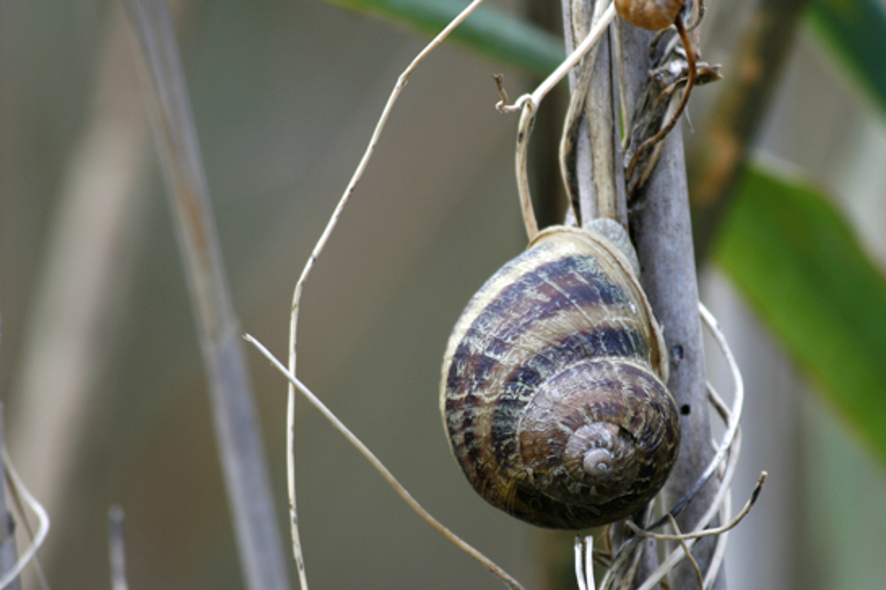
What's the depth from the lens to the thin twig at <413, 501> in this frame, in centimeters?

13.9 centimeters

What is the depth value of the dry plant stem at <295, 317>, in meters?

0.143 meters

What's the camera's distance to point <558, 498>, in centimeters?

14.2 centimeters

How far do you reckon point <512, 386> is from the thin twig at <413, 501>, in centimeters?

1.6 centimeters

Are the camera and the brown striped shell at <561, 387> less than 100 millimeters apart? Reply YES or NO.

NO

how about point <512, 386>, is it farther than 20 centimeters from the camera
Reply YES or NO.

NO

